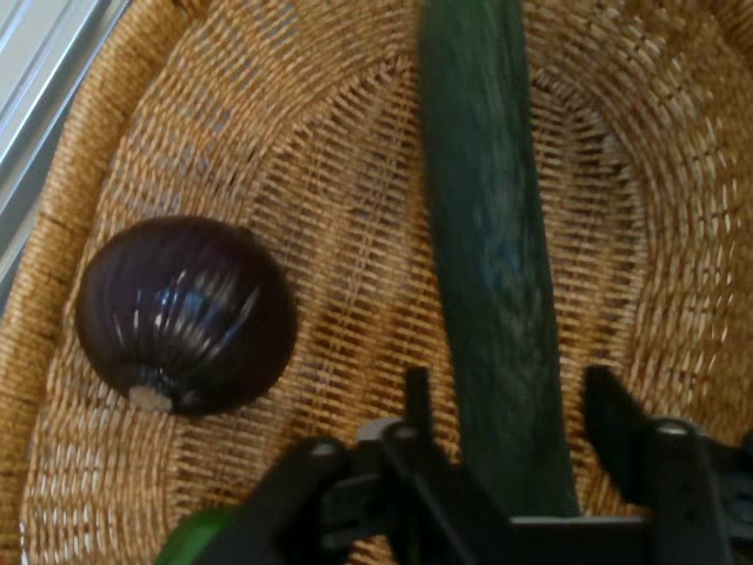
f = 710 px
Prompt: Which is farther out, the dark red onion or the basket?
Response: basket

Prompt: Not the length, the width: how wide is the dark red onion in cm? Number only.
Response: 7.8

